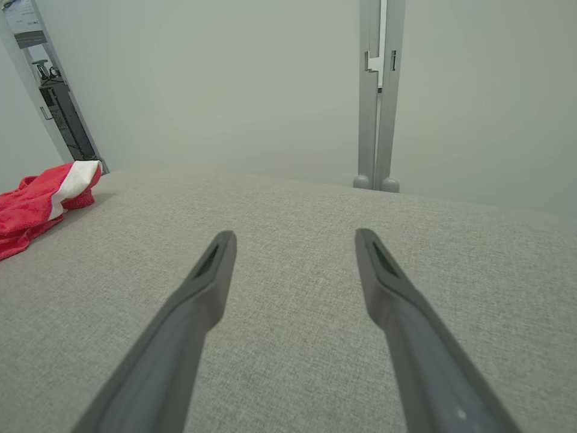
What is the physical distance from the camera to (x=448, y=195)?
650 mm

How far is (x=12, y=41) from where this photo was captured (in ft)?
2.27

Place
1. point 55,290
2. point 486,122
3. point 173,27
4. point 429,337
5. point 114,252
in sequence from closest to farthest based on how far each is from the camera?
point 429,337 → point 55,290 → point 114,252 → point 486,122 → point 173,27

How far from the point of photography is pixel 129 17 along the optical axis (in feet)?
2.48

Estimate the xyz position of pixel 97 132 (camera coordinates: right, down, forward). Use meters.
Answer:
(-0.698, -0.309, 1.062)

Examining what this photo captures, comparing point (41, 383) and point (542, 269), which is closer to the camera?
point (41, 383)

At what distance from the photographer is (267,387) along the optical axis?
17.7 cm

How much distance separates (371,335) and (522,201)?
1.908 ft

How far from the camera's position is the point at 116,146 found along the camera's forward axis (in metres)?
1.06

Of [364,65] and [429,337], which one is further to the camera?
[364,65]

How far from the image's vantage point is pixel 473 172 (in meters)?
0.61

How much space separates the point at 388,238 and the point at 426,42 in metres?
0.44

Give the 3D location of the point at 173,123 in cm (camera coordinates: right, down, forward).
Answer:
(-34.7, -28.1, 88.7)

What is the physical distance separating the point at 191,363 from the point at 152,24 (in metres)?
0.91

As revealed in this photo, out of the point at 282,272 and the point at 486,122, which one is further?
the point at 486,122

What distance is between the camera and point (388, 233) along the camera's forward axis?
0.29 meters

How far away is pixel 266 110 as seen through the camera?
2.403 feet

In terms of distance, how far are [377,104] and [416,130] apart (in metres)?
0.10

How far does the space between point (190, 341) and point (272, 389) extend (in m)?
0.13

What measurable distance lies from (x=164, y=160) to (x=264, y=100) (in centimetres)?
45.0

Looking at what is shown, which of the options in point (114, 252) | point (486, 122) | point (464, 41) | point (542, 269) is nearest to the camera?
point (542, 269)

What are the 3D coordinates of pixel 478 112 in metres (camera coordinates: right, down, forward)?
(0.353, -0.193, 0.546)

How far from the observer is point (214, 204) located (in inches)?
14.95
